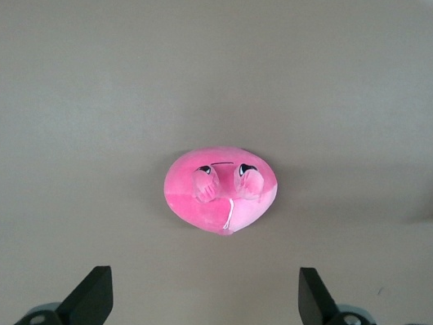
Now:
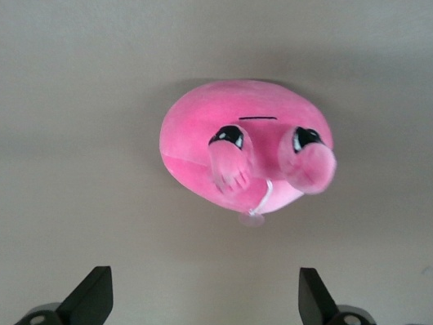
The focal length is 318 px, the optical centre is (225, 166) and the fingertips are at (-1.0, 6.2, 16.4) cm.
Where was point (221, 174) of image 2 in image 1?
[197, 187]
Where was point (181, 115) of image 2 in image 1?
[177, 167]
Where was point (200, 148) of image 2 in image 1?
[188, 183]
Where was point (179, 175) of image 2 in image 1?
[176, 207]
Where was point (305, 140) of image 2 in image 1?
[245, 169]
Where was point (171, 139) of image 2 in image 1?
[171, 182]
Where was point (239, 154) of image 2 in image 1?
[207, 176]
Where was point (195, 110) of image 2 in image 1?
[185, 162]
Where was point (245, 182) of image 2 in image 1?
[211, 192]
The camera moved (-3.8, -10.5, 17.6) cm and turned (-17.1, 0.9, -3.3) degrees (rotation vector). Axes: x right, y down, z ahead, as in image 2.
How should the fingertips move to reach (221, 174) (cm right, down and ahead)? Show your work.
Match in image 1: (197, 187)
Lens distortion: small
Corrected for the turn = (197, 187) rotated by (17.1, -0.9, 3.3) degrees = (193, 89)
Parallax in y = 89 - 174 = -85 px
Pixels from centre = 89 - 166 = -77 px
Depth = (focal length * move down - pixels from centre * move ahead) / parallax = (318 * (-10.5) - (-77) * 17.6) / (-85) = (-3339 - (-1355.2)) / (-85) = -1983.8 / (-85) = 23.3 cm
Right of the camera = (x - centre x) * depth / focal length = (221 - 225) * 23.3 / 318 = -0.3 cm
Down from the camera = (y - centre y) * depth / focal length = (174 - 166) * 23.3 / 318 = 0.6 cm
Offset = (right, down, depth) - fingertips = (-0.3, 0.6, 23.3) - (-1.0, 6.2, 16.4) = (0.7, -5.6, 6.9) cm
Would the fingertips close on that exact spot? no
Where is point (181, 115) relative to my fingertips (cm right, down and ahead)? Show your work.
Match in image 1: (177, 167)
Lens distortion: small
Corrected for the turn = (177, 167) rotated by (17.1, -0.9, 3.3) degrees = (172, 66)
Parallax in y = 66 - 115 = -49 px
Pixels from centre = 66 - 166 = -100 px
Depth = (focal length * move down - pixels from centre * move ahead) / parallax = (318 * (-10.5) - (-100) * 17.6) / (-49) = (-3339 - (-1760)) / (-49) = -1579 / (-49) = 32.2 cm
Right of the camera = (x - centre x) * depth / focal length = (181 - 225) * 32.2 / 318 = -4.5 cm
Down from the camera = (y - centre y) * depth / focal length = (115 - 166) * 32.2 / 318 = -5.2 cm
Offset = (right, down, depth) - fingertips = (-4.5, -5.2, 32.2) - (-1.0, 6.2, 16.4) = (-3.5, -11.4, 15.8) cm
Would the fingertips close on that exact spot? no
